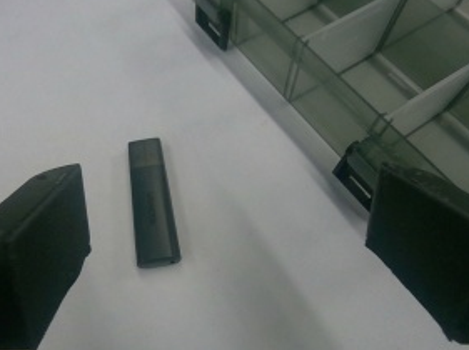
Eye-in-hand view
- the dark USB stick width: 17mm
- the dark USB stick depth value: 155mm
